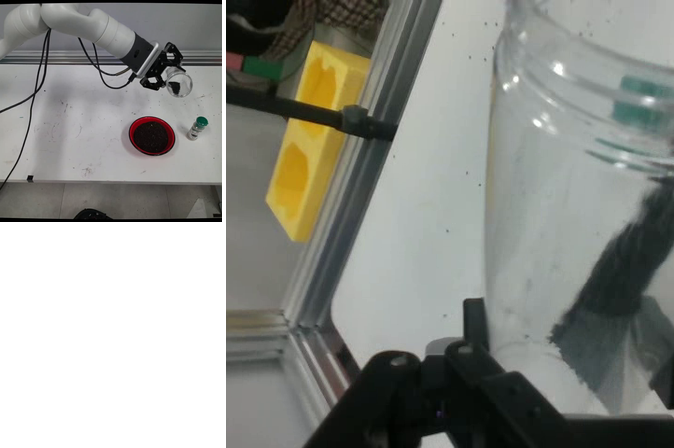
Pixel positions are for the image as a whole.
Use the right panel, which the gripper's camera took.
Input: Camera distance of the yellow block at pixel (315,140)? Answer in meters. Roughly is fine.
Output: I'd estimate 0.90 m.
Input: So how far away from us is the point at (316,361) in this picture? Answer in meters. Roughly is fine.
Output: 0.92 m or so.
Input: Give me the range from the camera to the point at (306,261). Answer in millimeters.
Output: The camera is 929 mm from the point at (306,261).
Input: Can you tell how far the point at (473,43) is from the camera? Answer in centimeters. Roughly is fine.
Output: Close to 59 cm.
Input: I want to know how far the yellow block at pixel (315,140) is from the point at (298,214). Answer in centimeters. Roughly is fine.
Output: Roughly 12 cm.
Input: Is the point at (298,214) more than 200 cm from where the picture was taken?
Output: No.
